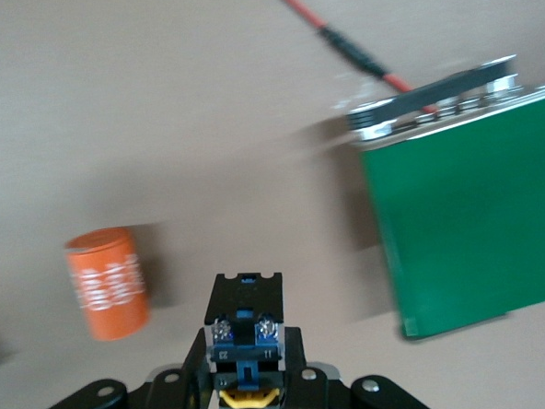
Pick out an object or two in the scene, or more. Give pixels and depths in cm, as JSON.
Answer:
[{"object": "orange cylinder", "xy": [109, 283], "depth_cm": 26.8}, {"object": "button", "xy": [244, 336], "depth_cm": 13.1}]

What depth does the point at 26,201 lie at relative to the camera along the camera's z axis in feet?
0.939

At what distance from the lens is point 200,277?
0.316 meters

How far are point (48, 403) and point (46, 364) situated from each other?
0.153ft

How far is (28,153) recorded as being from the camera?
0.276m

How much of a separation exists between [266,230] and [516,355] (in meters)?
0.296

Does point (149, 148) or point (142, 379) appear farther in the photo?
point (142, 379)

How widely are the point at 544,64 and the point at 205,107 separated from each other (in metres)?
0.269

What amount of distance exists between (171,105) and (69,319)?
0.214 m

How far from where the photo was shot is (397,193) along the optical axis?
0.233m

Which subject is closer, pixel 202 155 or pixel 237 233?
pixel 202 155

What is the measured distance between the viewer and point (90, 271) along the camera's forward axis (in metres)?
0.261

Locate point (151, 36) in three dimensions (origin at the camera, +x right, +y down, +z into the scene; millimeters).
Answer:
(-87, -121, 258)

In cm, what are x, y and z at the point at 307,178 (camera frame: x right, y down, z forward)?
(2.9, -2.1, 29.6)

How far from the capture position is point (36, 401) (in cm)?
34.0

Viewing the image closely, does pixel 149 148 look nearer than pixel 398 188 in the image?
No

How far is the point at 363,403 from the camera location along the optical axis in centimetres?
10.2

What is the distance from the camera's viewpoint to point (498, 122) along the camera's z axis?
0.221 metres
